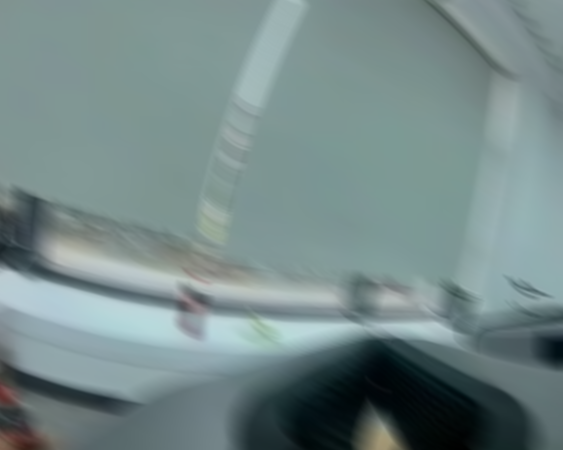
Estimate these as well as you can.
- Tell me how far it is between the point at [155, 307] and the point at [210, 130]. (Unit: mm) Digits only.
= 813
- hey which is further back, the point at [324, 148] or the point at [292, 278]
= point at [292, 278]
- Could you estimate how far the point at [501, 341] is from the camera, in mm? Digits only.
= 103
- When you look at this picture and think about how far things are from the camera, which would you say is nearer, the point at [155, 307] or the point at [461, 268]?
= point at [155, 307]
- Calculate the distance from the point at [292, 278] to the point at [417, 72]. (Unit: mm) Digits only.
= 1481
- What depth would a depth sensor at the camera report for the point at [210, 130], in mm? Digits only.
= 1045
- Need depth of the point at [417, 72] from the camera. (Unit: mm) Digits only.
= 1200
